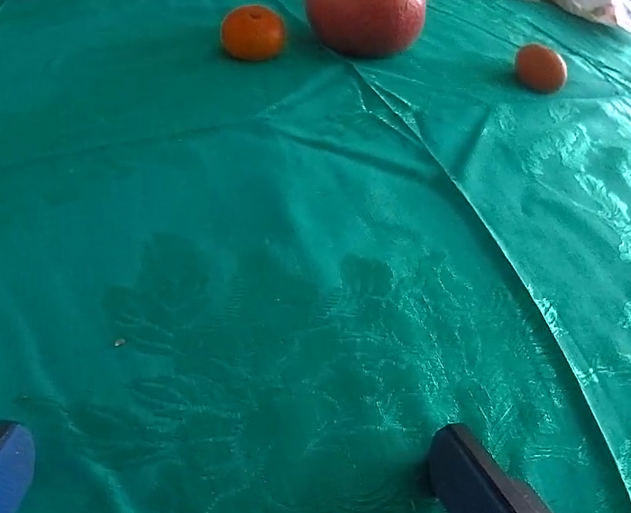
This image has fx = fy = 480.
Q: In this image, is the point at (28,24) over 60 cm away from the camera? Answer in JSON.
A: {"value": false}
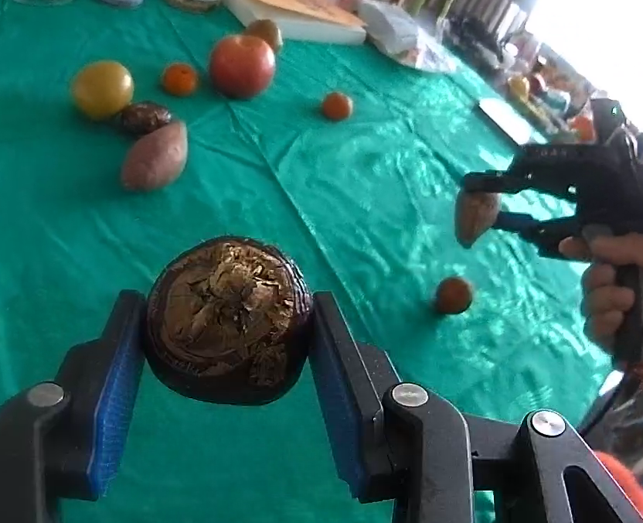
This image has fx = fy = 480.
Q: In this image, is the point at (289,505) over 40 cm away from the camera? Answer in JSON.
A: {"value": false}
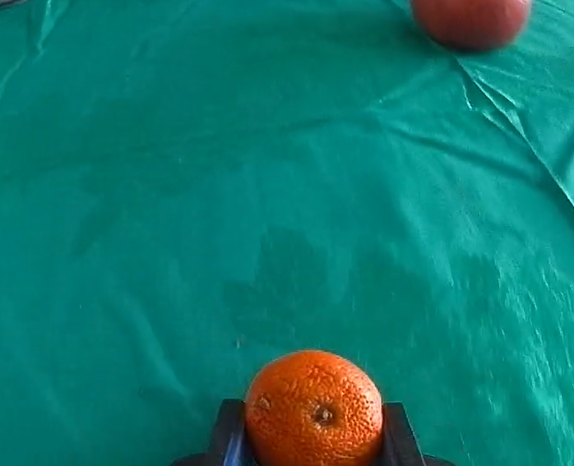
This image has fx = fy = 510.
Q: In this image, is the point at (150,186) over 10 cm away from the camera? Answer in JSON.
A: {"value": true}
